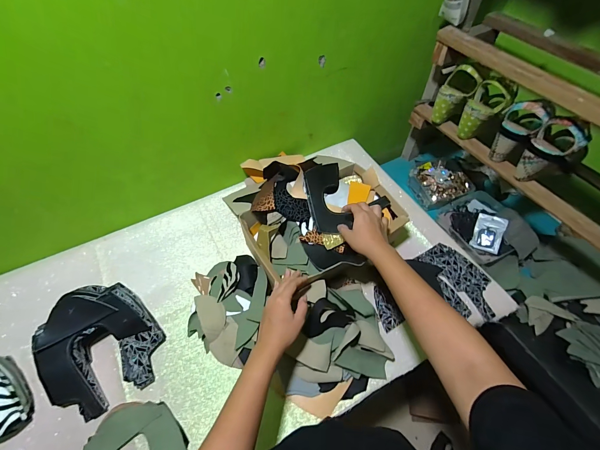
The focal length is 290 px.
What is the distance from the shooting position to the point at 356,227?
1.691 ft

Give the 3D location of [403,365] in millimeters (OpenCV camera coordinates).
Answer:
(200, 270, 553)

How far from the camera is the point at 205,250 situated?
708 mm

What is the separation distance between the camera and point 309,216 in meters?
0.64

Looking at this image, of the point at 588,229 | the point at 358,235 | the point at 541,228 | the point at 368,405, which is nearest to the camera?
the point at 358,235

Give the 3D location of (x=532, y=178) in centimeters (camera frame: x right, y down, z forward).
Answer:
(52.9, -10.6, 65.3)

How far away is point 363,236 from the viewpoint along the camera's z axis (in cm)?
50.0

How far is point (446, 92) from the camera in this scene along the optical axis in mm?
700

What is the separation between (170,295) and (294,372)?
324mm

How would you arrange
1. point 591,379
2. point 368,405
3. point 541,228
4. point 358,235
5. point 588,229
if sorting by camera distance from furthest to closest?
1. point 368,405
2. point 541,228
3. point 591,379
4. point 588,229
5. point 358,235

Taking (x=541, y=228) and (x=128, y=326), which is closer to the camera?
(x=128, y=326)

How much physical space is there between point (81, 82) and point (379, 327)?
71.7 cm

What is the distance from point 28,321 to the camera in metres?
0.60

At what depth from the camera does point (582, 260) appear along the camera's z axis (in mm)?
749

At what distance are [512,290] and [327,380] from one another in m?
0.57

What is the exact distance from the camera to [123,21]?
45.3 cm

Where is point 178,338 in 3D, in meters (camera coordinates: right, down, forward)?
(-0.248, 0.230, 0.583)

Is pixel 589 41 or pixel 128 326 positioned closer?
pixel 128 326

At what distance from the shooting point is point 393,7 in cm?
65.3

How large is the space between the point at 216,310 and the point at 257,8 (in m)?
0.58

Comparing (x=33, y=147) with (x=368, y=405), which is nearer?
(x=33, y=147)

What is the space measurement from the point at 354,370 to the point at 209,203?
540mm

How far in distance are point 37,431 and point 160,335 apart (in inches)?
9.28
